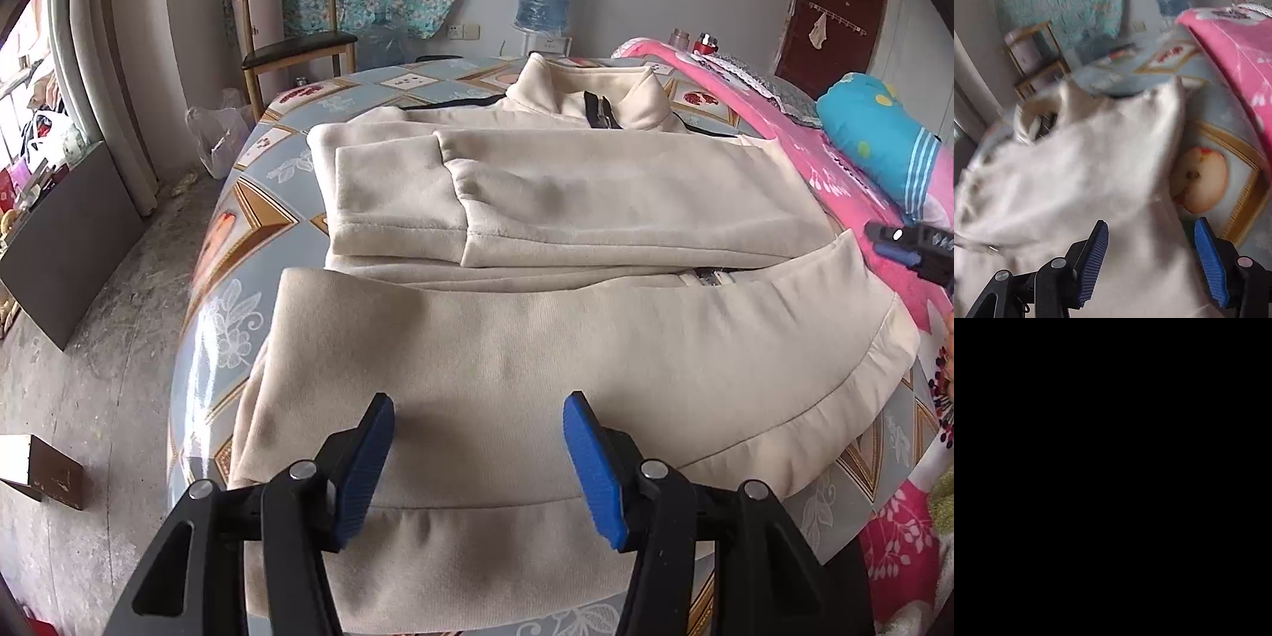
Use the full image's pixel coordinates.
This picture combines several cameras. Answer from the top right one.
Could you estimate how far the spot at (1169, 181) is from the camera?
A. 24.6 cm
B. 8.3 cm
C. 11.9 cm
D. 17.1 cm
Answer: D
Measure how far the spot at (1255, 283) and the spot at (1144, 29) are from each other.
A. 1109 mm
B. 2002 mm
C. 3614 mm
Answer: B
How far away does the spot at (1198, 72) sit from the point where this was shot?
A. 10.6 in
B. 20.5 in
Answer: A
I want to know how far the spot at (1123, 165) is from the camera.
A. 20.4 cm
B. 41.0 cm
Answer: A
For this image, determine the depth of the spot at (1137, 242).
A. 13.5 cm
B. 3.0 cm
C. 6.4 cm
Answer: A
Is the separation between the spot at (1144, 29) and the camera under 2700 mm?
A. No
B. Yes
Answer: B
